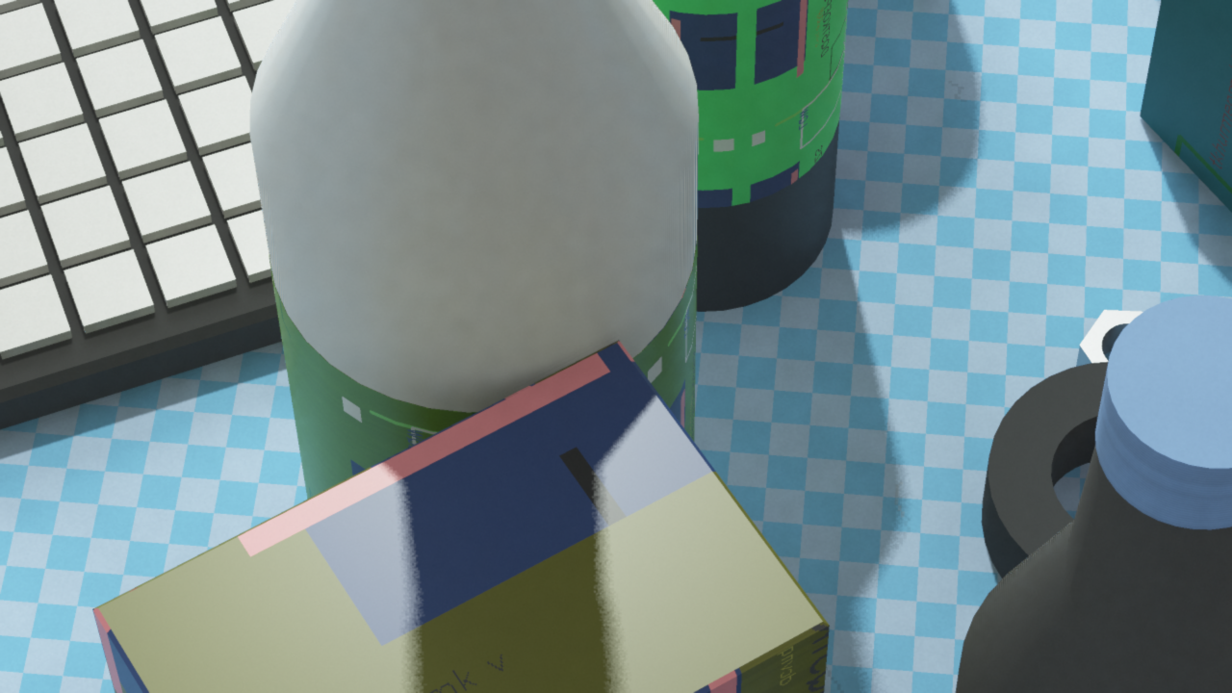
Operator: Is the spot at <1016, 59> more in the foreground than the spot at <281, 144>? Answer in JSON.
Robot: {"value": false}
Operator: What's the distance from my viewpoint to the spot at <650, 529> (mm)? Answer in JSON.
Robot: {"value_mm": 580}
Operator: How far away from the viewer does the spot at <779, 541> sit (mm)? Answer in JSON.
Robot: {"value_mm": 766}
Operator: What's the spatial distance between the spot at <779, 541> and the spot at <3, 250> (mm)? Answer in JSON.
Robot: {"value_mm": 185}
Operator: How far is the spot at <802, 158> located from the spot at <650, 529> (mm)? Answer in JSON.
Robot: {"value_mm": 201}
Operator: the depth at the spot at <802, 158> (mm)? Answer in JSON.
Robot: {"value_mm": 765}
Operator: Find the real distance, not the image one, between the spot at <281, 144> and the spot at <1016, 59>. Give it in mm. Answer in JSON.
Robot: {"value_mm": 299}
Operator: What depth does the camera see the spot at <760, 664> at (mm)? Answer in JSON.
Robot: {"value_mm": 568}
